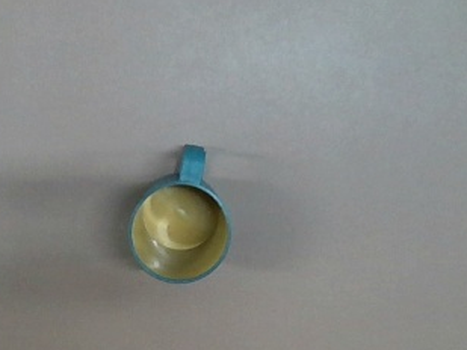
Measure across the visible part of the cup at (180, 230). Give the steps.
Physical size ~ 9.7 cm
Endpoints: (145, 271), (214, 192)
Size in the image = sqrt((214 - 145)**2 + (271 - 192)**2) = 105 px
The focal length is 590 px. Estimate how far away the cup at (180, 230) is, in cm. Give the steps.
Depth = focal length * physical size / size in the image = 590 * 9.7 / 105 = 54.5 cm
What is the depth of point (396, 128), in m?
0.53
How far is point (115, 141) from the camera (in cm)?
53.9
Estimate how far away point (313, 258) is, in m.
0.55
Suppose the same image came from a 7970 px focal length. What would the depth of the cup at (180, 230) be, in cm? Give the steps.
Depth = focal length * physical size / size in the image = 7970 * 9.7 / 105 = 736.3 cm
